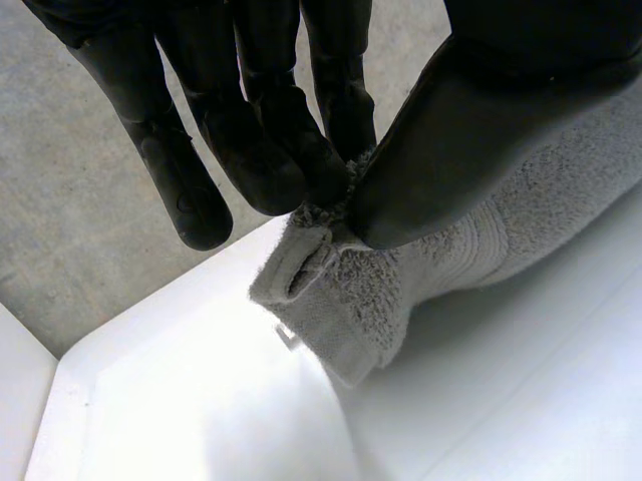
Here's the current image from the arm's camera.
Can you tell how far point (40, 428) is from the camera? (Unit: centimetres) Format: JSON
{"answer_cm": 44.6}
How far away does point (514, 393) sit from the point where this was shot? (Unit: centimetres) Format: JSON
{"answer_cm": 23.7}
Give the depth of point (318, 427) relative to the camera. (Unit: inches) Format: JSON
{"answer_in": 11.0}
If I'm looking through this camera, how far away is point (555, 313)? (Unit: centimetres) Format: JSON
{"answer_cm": 27.5}
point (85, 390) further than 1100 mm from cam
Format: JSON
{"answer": false}
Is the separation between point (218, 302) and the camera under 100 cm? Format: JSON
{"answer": true}
